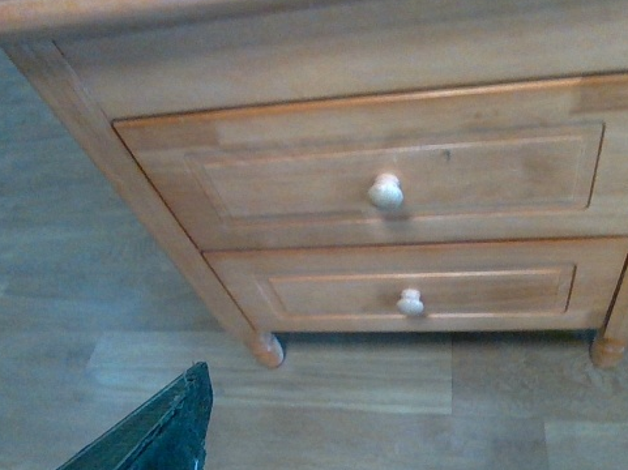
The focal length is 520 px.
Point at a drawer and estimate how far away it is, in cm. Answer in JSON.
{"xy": [545, 285], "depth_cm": 47.2}
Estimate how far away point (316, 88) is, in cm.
32.0
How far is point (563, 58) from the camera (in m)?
0.291
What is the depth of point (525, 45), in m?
0.286
